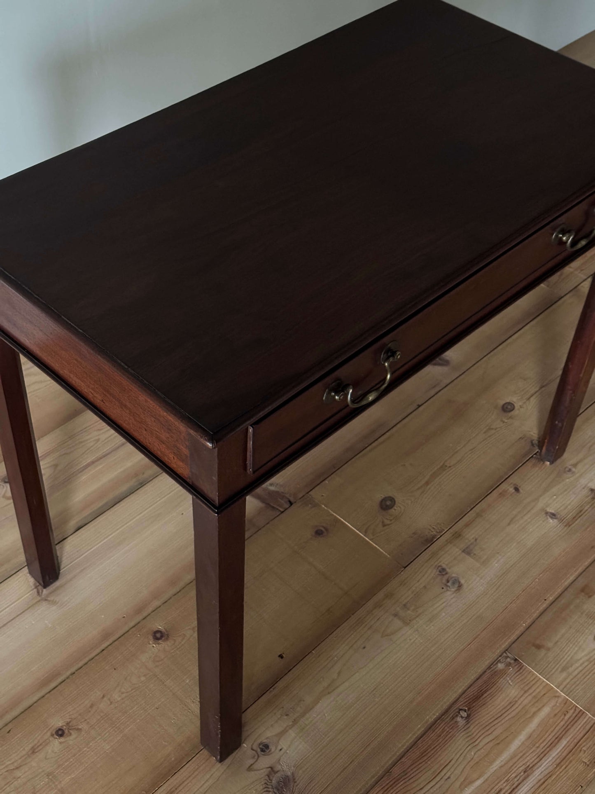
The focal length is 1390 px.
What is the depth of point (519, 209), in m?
1.787
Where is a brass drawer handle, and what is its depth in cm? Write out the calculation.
Position in the image: (370, 395)
Edges: (325, 402), (400, 356)
Size in the image = √((400 - 325)² + (402 - 356)²) = 88 px
Real size ≈ 10.5 cm
Depth = focal length × real size / size in the image = 1390 × 10.5 / 88 = 165.9 cm
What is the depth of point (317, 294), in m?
1.657
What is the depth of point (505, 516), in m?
2.331
